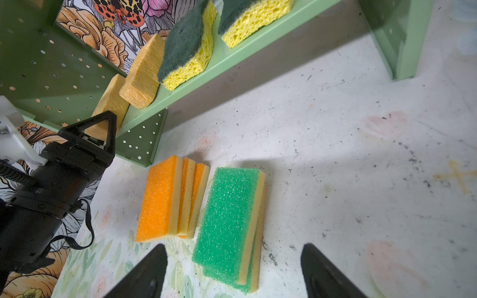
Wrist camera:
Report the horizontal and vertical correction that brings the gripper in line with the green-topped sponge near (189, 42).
44 mm left; 110 mm up
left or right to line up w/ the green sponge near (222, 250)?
Left
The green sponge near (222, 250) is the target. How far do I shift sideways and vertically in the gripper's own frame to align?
10 mm left; 81 mm down
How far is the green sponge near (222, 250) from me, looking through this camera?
184 mm
